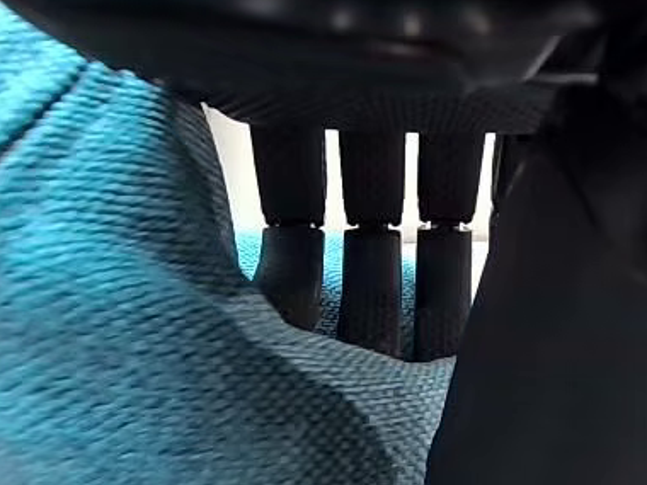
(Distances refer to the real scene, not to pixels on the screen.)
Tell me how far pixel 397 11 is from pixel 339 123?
2.6cm

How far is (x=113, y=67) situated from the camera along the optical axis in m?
0.063

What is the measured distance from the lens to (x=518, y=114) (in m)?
0.065

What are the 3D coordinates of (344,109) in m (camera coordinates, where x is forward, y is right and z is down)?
(0.070, 0.003, -0.018)

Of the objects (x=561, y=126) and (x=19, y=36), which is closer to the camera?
(x=561, y=126)

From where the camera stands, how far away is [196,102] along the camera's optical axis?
0.075 meters

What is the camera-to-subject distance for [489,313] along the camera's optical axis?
5.8cm

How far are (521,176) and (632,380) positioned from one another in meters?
0.025

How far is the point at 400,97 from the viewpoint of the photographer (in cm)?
6.2

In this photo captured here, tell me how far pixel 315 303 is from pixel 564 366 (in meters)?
0.071

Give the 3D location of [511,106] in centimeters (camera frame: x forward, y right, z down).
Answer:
(6.3, 2.4, -1.8)

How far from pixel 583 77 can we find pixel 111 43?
0.051m

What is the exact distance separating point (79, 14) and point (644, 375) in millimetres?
67

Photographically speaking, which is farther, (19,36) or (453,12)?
(19,36)

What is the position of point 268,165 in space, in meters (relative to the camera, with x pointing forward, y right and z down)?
(0.108, -0.011, -0.015)

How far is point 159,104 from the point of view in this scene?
7.3 centimetres

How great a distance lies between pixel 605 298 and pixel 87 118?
0.067m

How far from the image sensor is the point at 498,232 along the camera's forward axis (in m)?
0.059

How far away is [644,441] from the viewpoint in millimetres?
45

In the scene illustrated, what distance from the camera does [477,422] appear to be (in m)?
0.060
